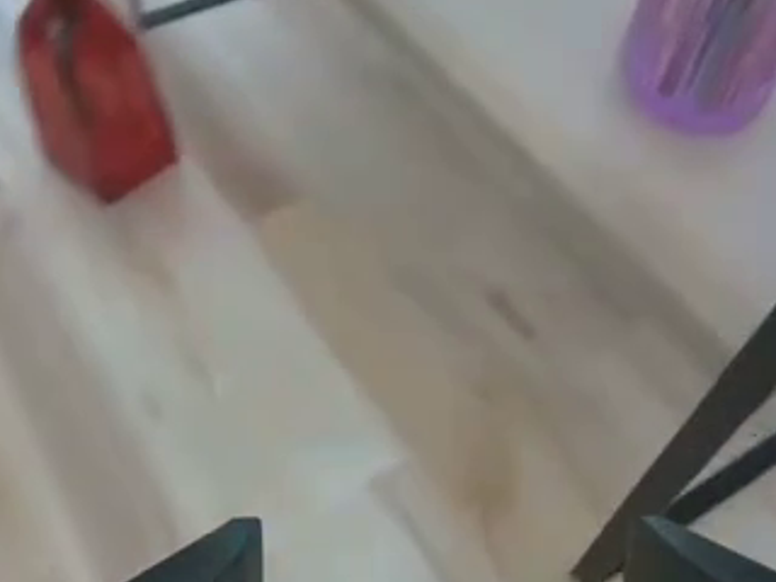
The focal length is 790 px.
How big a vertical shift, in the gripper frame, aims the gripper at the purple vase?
Offset is 0.079 m up.
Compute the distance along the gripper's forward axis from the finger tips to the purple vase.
0.120 m forward.
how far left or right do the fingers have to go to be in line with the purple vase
0.076 m right, approximately.
